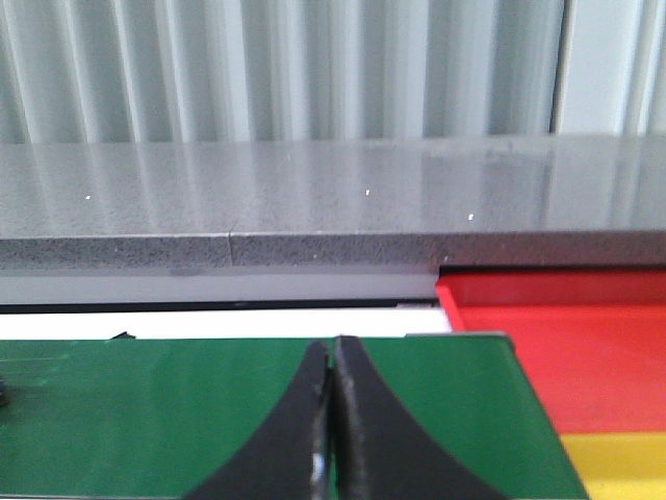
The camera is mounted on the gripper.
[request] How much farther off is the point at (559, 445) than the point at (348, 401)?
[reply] about 193 millimeters
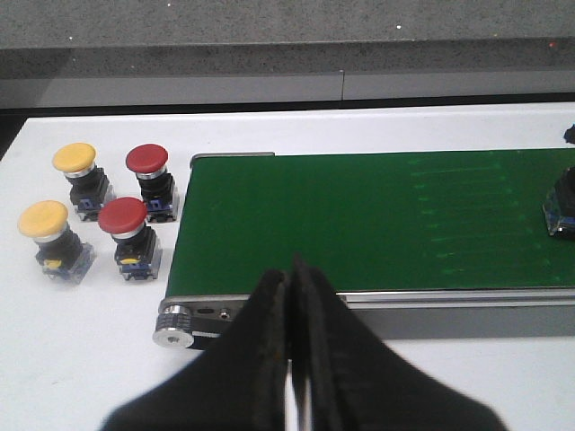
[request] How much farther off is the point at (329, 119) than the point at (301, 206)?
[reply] about 197 millimeters
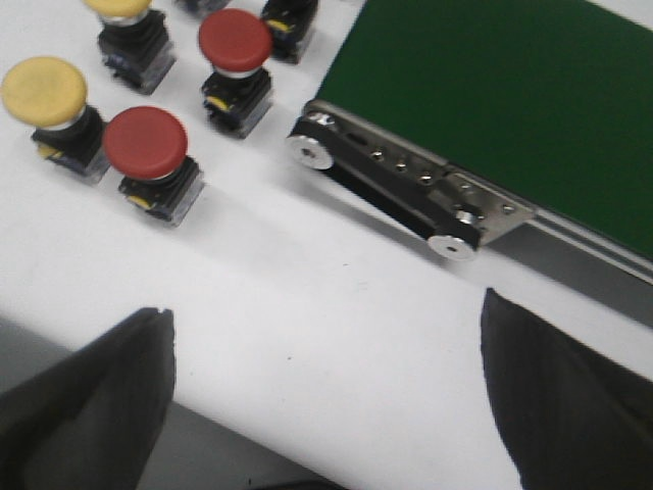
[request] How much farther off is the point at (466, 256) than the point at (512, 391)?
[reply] about 186 millimeters
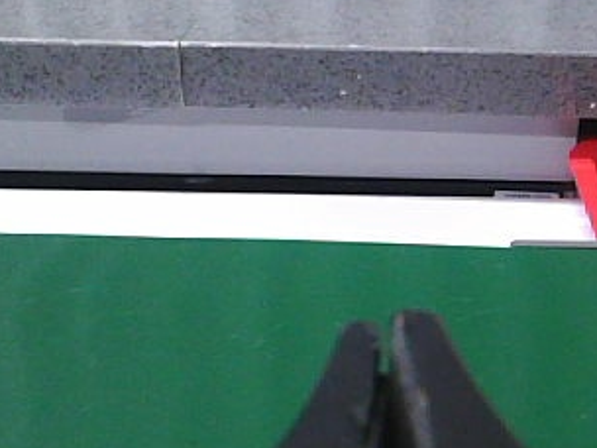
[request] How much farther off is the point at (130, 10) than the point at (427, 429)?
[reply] about 498 millimeters
